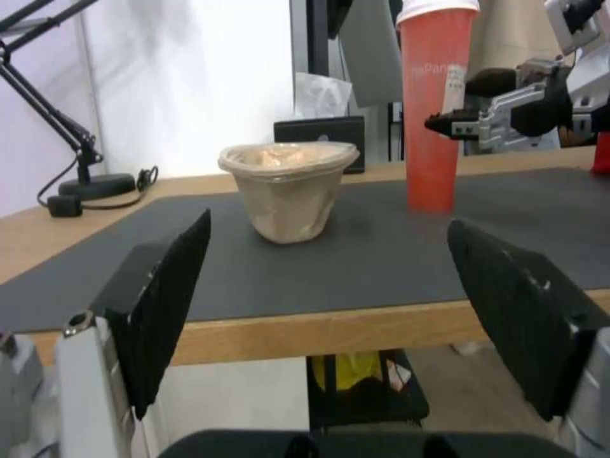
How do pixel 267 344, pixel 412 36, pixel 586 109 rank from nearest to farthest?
pixel 267 344, pixel 586 109, pixel 412 36

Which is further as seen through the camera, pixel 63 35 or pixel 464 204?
pixel 63 35

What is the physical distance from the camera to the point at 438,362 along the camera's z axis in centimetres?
144.5

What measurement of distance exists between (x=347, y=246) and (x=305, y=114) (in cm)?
45.9

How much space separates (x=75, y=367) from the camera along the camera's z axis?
0.064 metres

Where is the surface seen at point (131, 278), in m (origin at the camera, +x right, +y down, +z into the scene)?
(-0.047, 0.010, 0.085)

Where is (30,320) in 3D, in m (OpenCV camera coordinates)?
(-0.206, 0.051, 0.232)

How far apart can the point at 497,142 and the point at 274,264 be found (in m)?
0.253

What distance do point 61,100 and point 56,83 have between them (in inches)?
1.29

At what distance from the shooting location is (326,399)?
3.916 ft

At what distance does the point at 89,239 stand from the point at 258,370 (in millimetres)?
732

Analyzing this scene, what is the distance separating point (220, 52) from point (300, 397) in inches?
32.93

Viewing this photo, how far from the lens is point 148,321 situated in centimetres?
8.2

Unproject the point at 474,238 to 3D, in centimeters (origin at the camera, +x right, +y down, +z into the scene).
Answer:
(6.1, 0.2, 11.1)

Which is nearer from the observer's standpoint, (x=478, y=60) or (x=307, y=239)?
(x=307, y=239)

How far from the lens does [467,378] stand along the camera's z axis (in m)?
1.355

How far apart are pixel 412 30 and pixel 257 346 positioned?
1.009ft

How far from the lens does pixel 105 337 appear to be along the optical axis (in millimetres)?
71

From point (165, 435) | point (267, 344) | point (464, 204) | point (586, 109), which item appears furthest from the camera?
point (165, 435)

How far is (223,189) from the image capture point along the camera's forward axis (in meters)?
0.639

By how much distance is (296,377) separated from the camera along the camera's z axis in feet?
3.402

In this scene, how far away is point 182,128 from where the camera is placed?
2.751ft

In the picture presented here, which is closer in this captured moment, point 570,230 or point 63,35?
point 570,230
